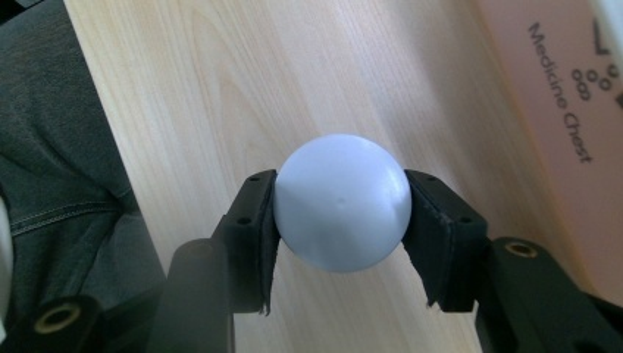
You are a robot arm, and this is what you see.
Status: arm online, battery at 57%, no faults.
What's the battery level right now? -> 57%
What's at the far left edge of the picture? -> Dark fabric, like trousers
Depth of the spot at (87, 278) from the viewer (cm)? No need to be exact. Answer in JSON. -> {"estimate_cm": 27}
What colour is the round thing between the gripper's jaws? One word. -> White
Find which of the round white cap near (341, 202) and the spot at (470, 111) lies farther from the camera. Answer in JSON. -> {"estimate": "spot at (470, 111)"}
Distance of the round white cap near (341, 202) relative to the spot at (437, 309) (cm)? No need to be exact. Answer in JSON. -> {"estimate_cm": 11}
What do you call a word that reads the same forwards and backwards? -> It's called a palindrome.
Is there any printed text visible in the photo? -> Yes, there is.
